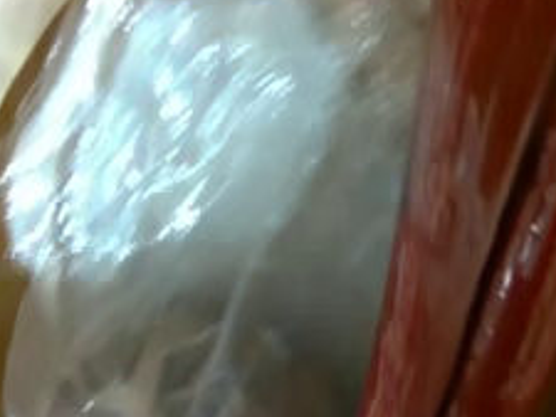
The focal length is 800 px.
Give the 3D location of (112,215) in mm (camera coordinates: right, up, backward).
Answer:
(-24, -1, -129)

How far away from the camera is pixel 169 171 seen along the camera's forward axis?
125 mm

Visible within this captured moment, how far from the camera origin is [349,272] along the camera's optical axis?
0.378 ft

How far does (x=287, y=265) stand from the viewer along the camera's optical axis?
0.12 metres

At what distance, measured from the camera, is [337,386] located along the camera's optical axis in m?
0.12

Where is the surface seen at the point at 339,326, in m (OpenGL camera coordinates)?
(0.009, -0.017, -0.116)

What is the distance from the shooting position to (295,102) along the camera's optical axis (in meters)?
0.12

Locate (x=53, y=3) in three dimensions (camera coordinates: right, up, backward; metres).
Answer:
(-0.032, 0.030, -0.130)

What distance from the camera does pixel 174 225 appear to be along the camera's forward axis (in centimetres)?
12.6

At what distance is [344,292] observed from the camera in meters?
0.12

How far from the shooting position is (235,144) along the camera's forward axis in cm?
12.1

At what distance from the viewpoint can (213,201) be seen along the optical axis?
123 millimetres
